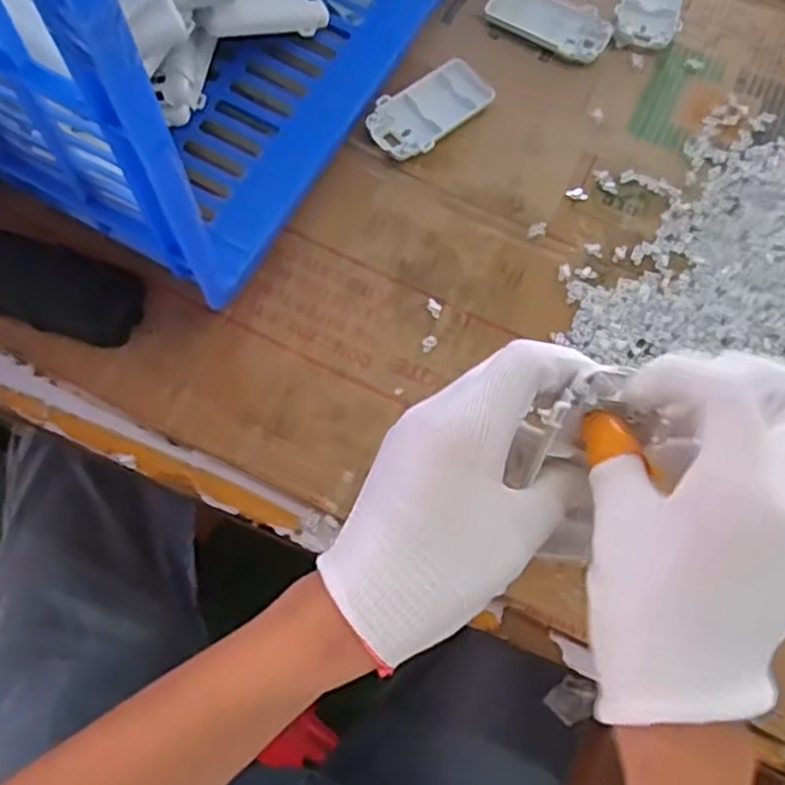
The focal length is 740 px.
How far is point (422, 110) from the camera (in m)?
0.531
